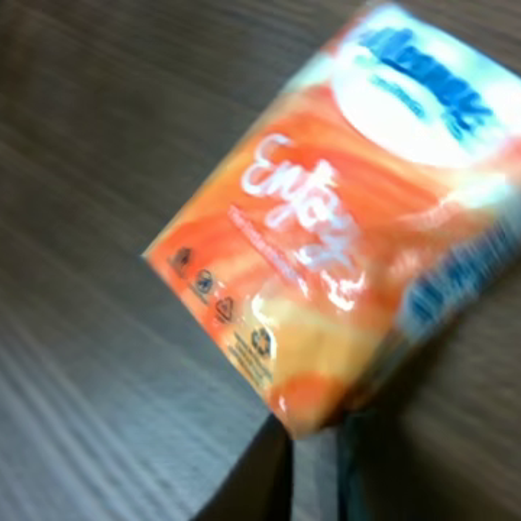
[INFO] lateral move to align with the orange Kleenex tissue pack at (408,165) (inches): 0.6 to the right
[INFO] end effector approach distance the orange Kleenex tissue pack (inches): 0.3
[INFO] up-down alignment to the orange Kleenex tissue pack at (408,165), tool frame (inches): 2.1 up
